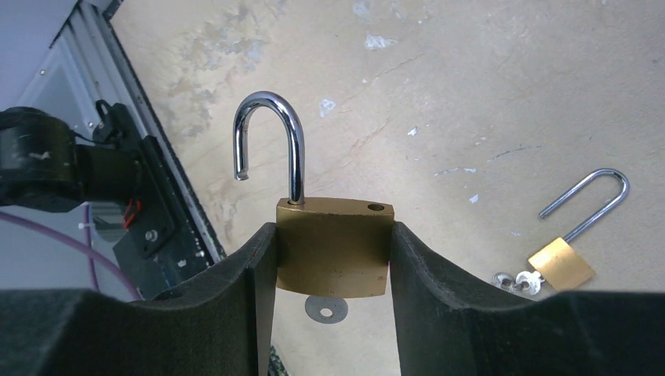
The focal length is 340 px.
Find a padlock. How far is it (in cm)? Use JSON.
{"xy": [333, 230], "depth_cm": 13.6}
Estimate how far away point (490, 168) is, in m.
0.250
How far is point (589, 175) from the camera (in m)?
0.223
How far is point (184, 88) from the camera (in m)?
0.398
